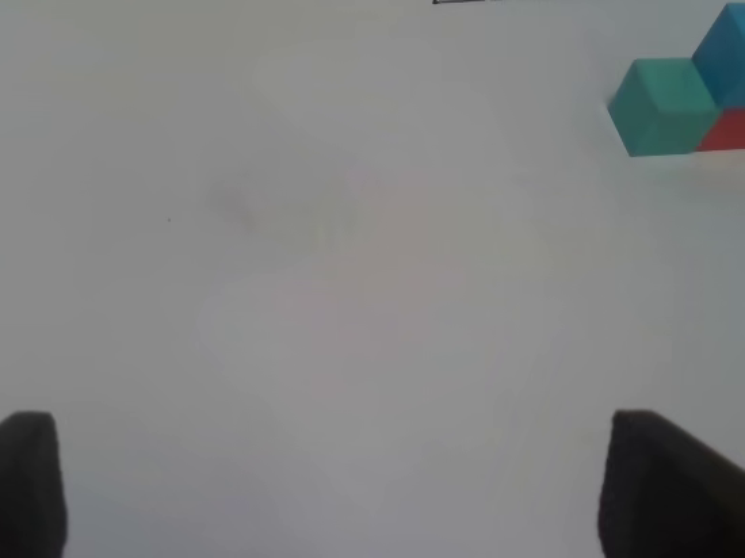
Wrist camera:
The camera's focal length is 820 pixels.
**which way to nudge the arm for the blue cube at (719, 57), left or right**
right

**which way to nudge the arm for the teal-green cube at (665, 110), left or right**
right

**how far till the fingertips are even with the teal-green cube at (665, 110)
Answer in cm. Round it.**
34

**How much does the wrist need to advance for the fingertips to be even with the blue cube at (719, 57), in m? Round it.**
0.35

